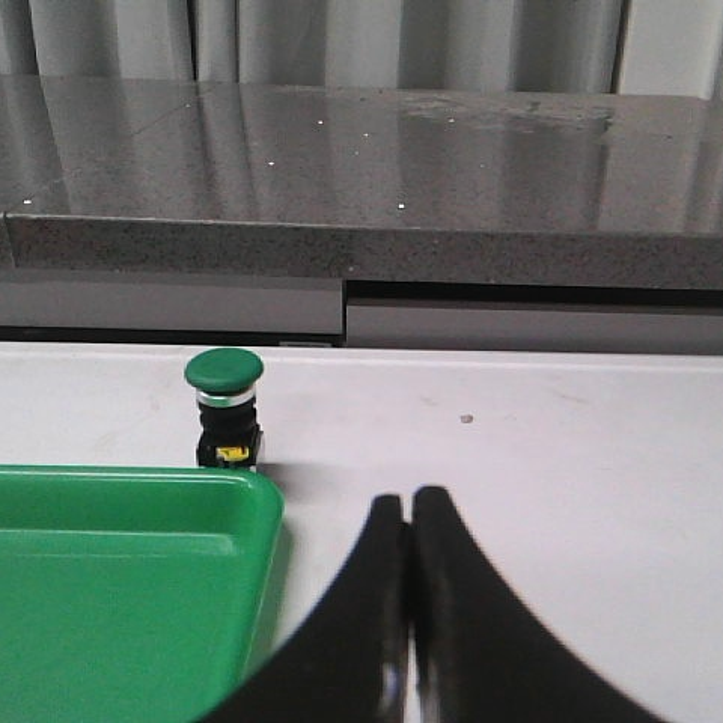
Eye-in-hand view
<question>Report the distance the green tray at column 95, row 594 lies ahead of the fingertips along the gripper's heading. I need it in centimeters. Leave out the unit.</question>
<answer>17.9</answer>
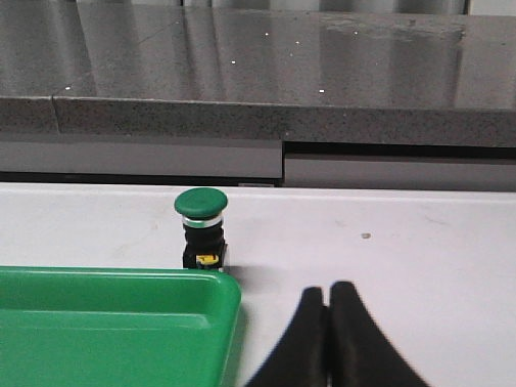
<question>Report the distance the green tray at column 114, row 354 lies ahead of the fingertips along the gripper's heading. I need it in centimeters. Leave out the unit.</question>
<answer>17.9</answer>
